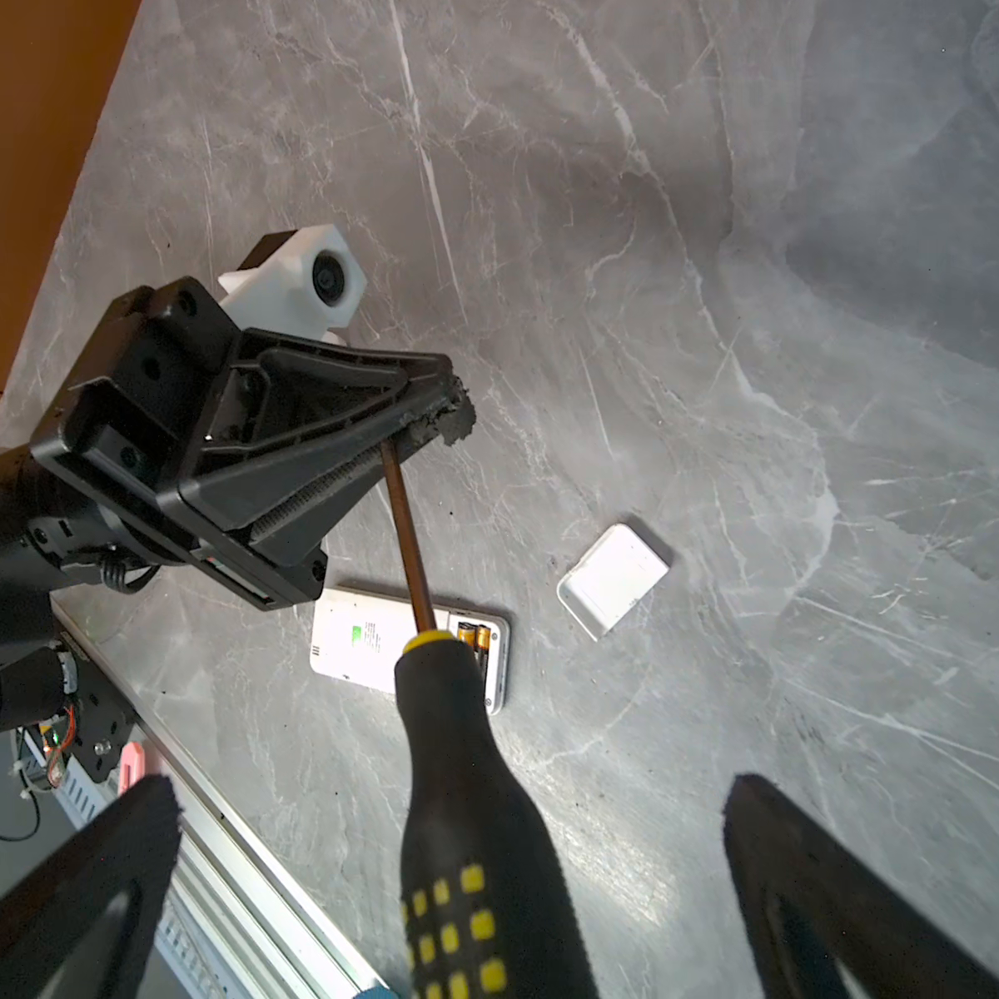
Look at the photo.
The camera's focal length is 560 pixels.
How far must the end effector travel sideways and vertically to aim directly at the screwdriver?
=> right: 0.7 cm and down: 0.1 cm
